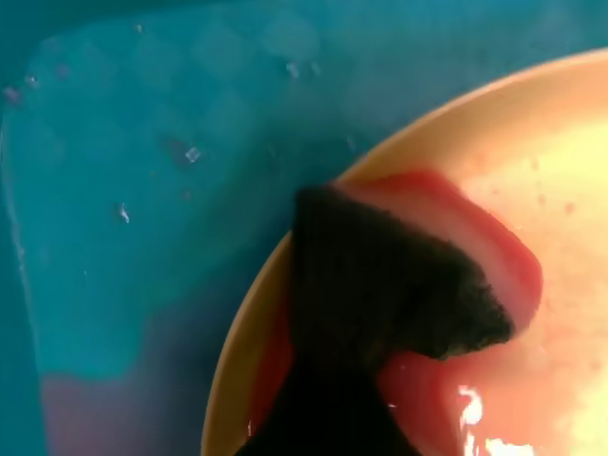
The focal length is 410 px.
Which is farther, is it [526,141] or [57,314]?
[57,314]

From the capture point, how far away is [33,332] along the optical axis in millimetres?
122

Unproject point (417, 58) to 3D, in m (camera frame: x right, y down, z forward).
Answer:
(0.028, -0.041, 0.099)

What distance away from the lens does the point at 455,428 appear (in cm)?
10.2

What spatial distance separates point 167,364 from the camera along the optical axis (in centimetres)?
11.7

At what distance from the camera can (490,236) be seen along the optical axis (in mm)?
93

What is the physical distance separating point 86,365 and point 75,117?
70 millimetres

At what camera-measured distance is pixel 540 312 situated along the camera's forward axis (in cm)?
9.4

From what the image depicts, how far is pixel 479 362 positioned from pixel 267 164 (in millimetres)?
73

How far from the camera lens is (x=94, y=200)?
116 mm

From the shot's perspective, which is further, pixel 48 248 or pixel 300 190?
pixel 48 248

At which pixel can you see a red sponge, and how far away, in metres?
(409, 279), 0.089 metres

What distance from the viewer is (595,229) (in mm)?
90

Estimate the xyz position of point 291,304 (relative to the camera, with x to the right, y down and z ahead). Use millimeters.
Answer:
(-3, 18, 95)

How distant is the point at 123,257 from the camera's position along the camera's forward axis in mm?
116

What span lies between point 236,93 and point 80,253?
6.3 cm

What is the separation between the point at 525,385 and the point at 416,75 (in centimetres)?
8.1
